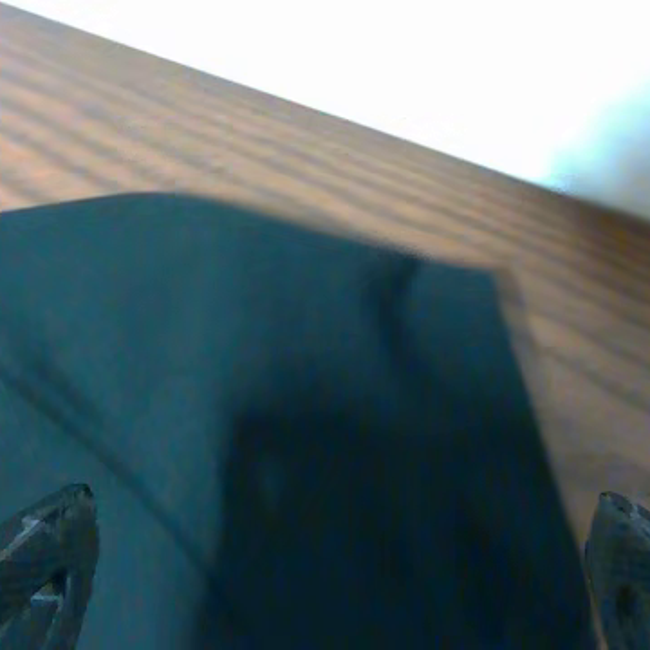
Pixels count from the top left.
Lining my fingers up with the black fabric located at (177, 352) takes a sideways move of 1.7 inches to the left.
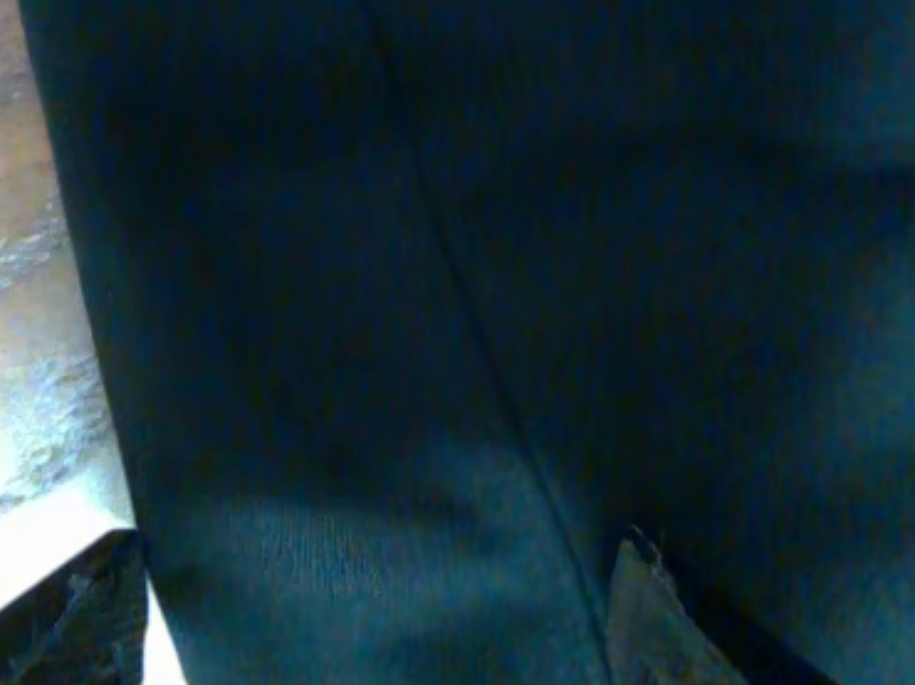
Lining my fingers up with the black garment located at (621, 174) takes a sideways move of 1.1 inches to the right.
